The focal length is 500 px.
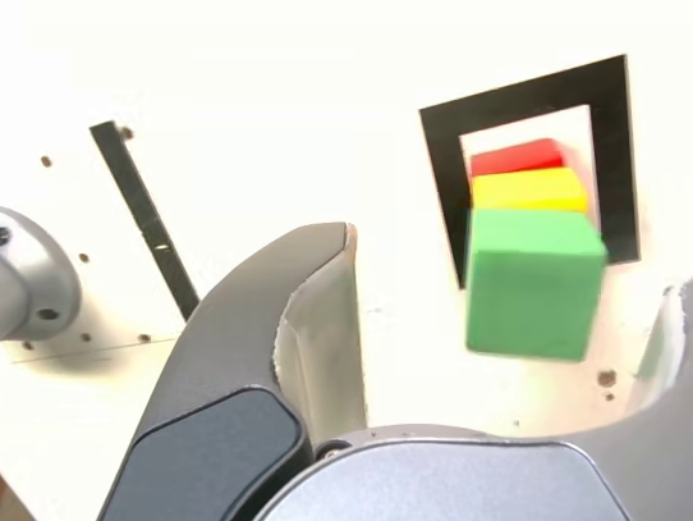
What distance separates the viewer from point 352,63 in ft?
0.834

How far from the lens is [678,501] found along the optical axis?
0.051 m

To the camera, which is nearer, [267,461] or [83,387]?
[267,461]

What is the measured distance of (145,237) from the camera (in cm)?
32.5

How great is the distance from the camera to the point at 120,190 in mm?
313

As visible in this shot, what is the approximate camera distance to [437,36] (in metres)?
0.241

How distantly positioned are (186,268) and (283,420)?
0.278 meters

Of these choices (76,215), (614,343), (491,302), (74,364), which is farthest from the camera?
(74,364)

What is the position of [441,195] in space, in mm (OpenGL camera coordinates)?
(52, 36, -274)

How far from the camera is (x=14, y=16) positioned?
279 mm

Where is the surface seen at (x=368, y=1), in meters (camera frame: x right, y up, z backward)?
(0.011, 0.124, -0.241)

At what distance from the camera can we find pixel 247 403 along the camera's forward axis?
72 mm

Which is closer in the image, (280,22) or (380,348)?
(280,22)

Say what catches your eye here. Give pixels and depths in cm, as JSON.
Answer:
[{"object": "red cube", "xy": [515, 158], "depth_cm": 23.7}, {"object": "yellow cube", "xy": [528, 192], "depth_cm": 19.4}, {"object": "green cube", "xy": [531, 282], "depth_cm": 16.0}]

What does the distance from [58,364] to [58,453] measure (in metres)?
0.111

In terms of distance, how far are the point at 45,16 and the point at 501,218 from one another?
10.54 inches

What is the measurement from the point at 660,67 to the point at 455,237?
124mm

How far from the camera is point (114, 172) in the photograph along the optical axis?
30.8 cm
